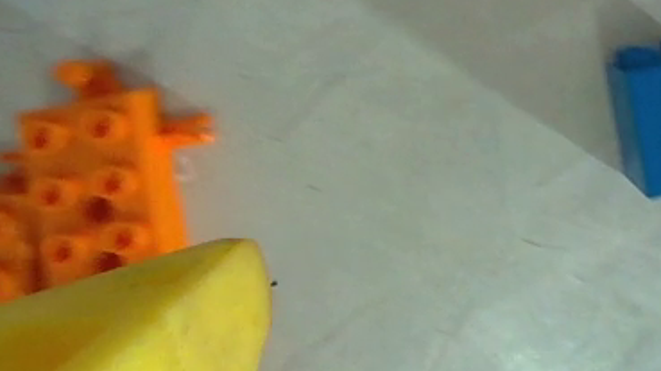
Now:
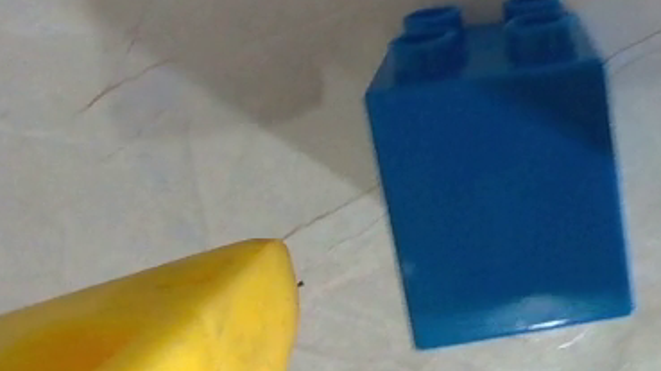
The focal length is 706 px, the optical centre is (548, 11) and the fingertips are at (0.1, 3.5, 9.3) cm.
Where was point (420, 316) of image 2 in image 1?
[651, 180]
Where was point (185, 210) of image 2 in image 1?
[493, 166]
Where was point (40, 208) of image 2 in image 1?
[418, 168]
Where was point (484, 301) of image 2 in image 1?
out of view
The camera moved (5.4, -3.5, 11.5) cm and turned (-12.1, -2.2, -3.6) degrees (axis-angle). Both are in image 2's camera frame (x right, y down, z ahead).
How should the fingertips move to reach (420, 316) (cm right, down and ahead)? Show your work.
In image 1: (651, 180)
Lens distortion: small
Without the rotation = (651, 180) rotated by (12.1, 2.2, 3.6) degrees = (670, 35)
Parallax in y = 35 - 316 = -281 px
Pixels from centre = 35 - 11 = 24 px
Depth = (focal length * move down - pixels from centre * move ahead) / parallax = (706 * (-3.5) - 24 * 11.5) / (-281) = (-2471 - 276) / (-281) = -2747 / (-281) = 9.8 cm
Right of the camera = (x - centre x) * depth / focal length = (420 - 548) * 9.8 / 706 = -1.8 cm
Down from the camera = (y - centre y) * depth / focal length = (316 - 11) * 9.8 / 706 = 4.2 cm
Offset = (right, down, depth) - fingertips = (-1.8, 4.2, 9.8) - (0.1, 3.5, 9.3) = (-1.9, 0.7, 0.5) cm
Would closing now pinch that exact spot? yes
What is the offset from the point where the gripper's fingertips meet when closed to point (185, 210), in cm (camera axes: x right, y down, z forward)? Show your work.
In image 1: (493, 166)
Lens distortion: small
Without the rotation = (493, 166) rotated by (12.1, 2.2, 3.6) degrees = (516, 12)
Parallax in x = 516 - 185 = 331 px
Pixels from centre = 516 - 548 = -32 px
Depth = (focal length * move right - pixels from centre * move ahead) / parallax = (706 * 5.4 - (-32) * 11.5) / 331 = (3812.4 - (-368)) / 331 = 4180.4 / 331 = 12.6 cm
Right of the camera = (x - centre x) * depth / focal length = (185 - 548) * 12.6 / 706 = -6.5 cm
Down from the camera = (y - centre y) * depth / focal length = (210 - 11) * 12.6 / 706 = 3.6 cm
Offset = (right, down, depth) - fingertips = (-6.5, 3.6, 12.6) - (0.1, 3.5, 9.3) = (-6.6, 0.1, 3.3) cm
Would closing now pinch that exact spot? no
